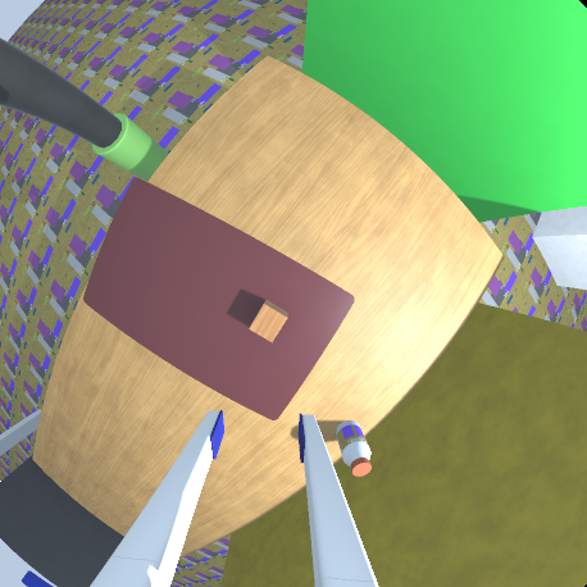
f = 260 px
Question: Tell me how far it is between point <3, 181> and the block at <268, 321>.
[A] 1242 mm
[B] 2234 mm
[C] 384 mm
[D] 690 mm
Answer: [B] 2234 mm

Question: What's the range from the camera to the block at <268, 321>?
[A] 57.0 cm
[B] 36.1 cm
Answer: [B] 36.1 cm

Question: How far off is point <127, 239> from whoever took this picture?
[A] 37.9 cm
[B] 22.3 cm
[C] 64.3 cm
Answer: [A] 37.9 cm

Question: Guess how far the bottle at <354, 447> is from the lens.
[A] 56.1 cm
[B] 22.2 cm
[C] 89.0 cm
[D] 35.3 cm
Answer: [D] 35.3 cm

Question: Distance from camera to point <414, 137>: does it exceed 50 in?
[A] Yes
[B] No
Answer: [B] No

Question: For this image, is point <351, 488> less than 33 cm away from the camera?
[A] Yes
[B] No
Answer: [B] No

